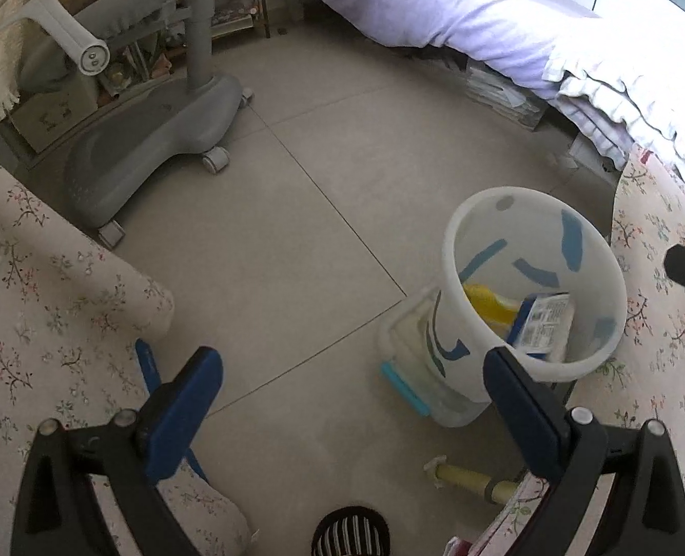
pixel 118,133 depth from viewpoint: 630 mm
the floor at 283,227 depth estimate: 607 mm
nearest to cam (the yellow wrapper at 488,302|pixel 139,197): the yellow wrapper at 488,302
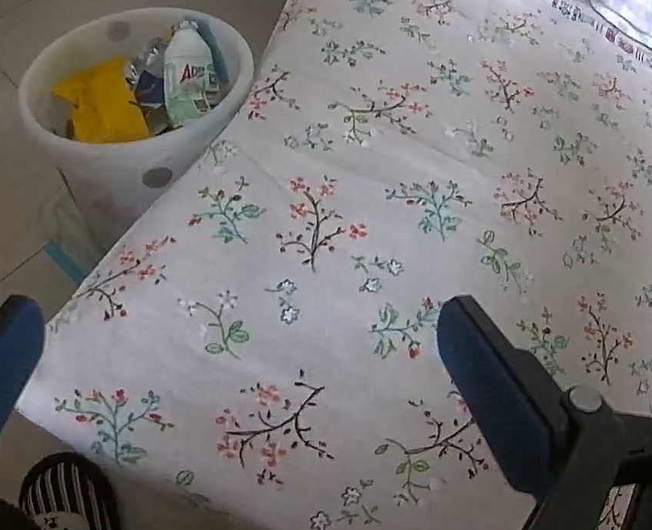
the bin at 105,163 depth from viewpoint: 266 mm
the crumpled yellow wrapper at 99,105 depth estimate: 318 mm
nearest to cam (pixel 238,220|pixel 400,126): pixel 238,220
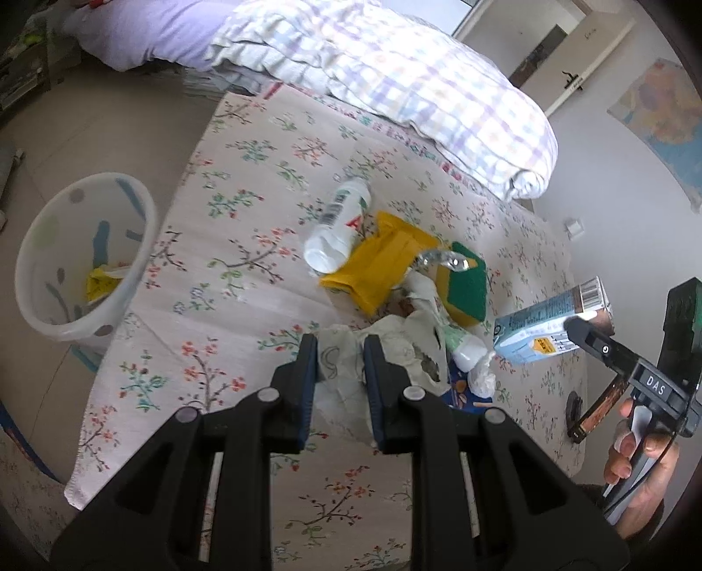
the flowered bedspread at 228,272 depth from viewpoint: 204 mm
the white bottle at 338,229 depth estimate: 225 mm
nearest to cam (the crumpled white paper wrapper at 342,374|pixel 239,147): the crumpled white paper wrapper at 342,374
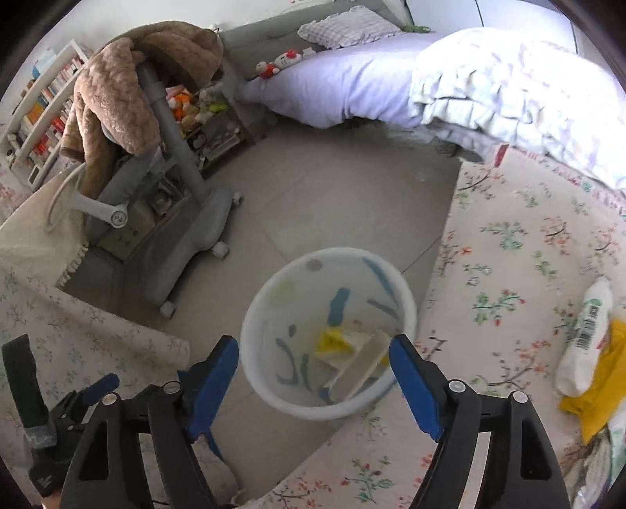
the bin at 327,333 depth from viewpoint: 351 mm
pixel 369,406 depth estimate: 170 mm
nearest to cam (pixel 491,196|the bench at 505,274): the bench at 505,274
